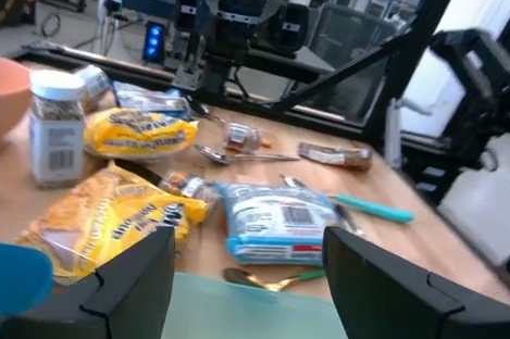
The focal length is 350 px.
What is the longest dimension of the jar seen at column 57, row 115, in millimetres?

Somewhere around 111 millimetres.

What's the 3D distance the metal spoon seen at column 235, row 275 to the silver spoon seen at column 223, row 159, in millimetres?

approx 222 millimetres

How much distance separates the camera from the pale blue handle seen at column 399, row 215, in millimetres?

475 millimetres from the camera.

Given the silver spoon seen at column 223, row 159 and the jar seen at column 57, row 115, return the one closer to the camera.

I'd say the jar.

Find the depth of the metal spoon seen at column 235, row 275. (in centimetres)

About 30.9 centimetres.

